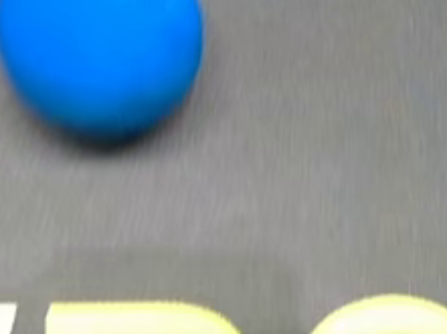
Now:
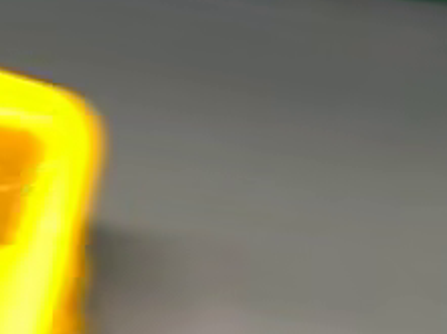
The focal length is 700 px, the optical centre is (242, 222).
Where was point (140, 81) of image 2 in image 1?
out of view
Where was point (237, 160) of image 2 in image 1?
out of view
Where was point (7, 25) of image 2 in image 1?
out of view
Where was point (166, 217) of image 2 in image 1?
out of view
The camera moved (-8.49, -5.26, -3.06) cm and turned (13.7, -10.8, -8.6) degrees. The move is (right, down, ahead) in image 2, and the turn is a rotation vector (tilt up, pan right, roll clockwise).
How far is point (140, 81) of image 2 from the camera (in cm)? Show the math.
In image 1: out of view, so can't triangulate
Estimated depth ≈ 19.6 cm
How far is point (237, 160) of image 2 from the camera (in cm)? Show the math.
In image 1: out of view, so can't triangulate
Estimated depth ≈ 18.7 cm
